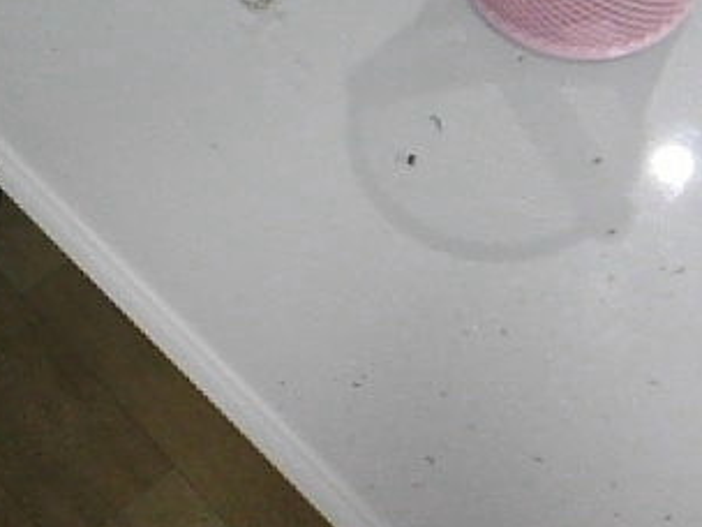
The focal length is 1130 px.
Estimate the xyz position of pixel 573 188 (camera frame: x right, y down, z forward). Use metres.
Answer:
(0.068, -0.023, 0.347)

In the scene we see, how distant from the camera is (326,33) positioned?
1.232 feet

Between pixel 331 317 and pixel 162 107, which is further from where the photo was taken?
pixel 162 107

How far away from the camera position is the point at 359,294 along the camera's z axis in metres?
0.334

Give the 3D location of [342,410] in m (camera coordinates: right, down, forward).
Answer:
(-0.002, 0.041, 0.319)

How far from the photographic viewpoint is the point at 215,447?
1.134 m

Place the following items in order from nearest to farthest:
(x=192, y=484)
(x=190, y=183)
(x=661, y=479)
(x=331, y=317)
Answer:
(x=661, y=479) < (x=331, y=317) < (x=190, y=183) < (x=192, y=484)

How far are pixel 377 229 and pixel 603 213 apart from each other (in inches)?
2.72

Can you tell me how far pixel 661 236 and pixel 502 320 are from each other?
5.6 centimetres

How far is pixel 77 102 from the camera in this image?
1.204 feet

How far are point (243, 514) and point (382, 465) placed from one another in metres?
0.823

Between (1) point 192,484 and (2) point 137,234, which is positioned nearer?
(2) point 137,234

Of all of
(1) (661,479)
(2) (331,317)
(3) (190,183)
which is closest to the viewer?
(1) (661,479)

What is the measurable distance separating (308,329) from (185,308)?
0.036 meters

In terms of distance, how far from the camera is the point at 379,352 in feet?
1.069

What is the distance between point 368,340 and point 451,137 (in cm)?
7.3

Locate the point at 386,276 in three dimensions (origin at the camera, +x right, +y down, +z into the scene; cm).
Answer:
(1.1, 0.4, 33.6)

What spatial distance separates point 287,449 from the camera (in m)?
0.316

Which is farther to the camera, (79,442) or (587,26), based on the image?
(79,442)

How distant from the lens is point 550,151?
35.3 centimetres

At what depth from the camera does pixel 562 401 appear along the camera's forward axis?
0.316 meters

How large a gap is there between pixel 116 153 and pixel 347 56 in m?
0.078

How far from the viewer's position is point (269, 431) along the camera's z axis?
319mm
